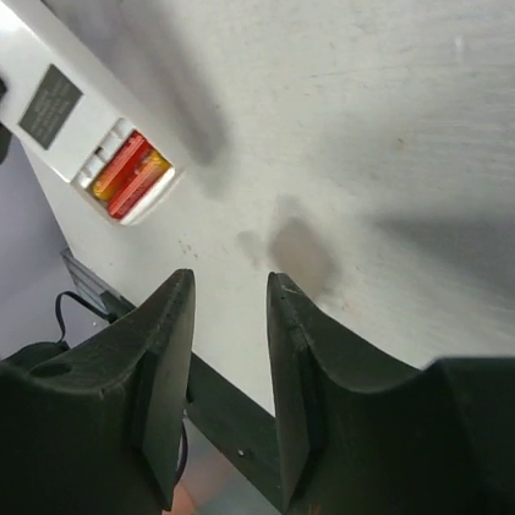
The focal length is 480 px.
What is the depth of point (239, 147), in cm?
20.3
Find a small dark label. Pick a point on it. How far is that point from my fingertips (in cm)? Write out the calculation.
Where the fingertips would meet: at (229, 280), depth ≈ 14.9 cm
Small dark label: at (54, 99), depth ≈ 19.5 cm
Ahead = object depth - fingertip depth = 19.5 - 14.9 = 4.6 cm
Right of the fingertips ≈ -7.2 cm
Down from the fingertips ≈ -6.7 cm
Distance = √(ahead² + right² + down²) = √(4.6² + (-7.2)² + (-6.7)²) = 10.9 cm
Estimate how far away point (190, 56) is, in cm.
20.3
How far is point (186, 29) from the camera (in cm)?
19.6
